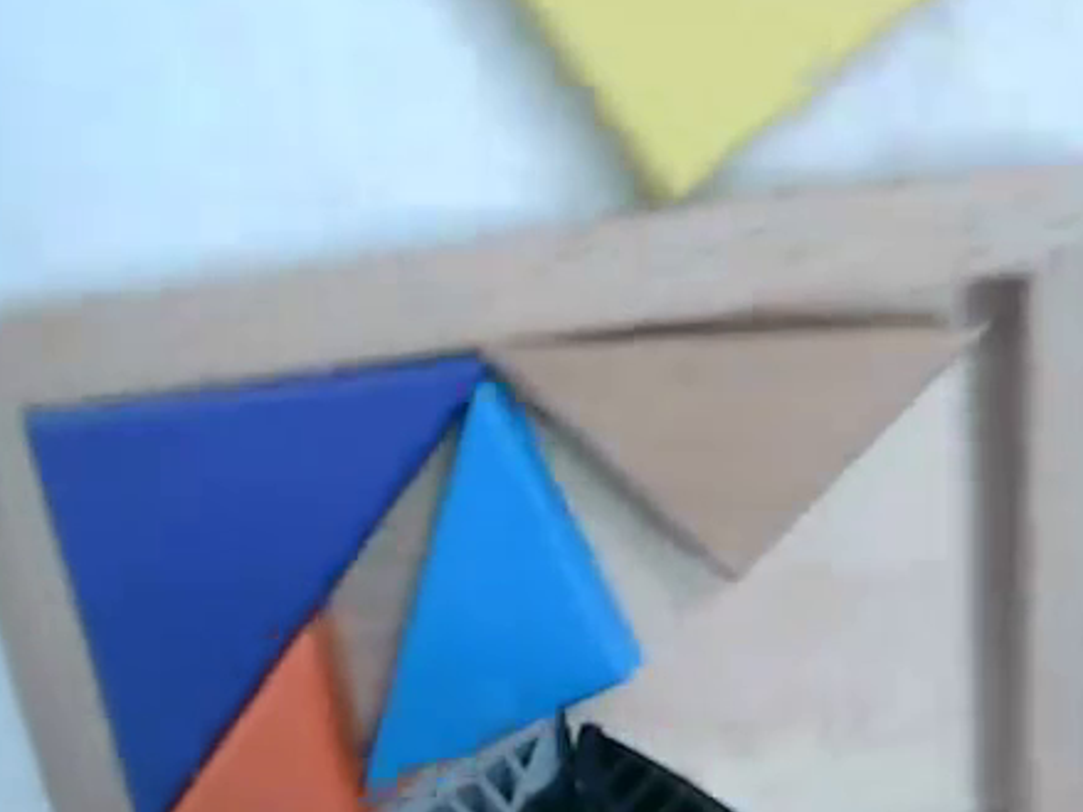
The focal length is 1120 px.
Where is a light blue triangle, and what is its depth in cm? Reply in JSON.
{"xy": [492, 598], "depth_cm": 11.5}
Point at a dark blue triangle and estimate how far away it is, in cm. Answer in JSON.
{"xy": [215, 522], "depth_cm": 11.2}
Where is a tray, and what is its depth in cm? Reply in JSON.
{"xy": [1066, 588], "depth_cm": 11.4}
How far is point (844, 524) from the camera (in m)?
0.12
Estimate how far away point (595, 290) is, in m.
0.10
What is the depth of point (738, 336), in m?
0.11
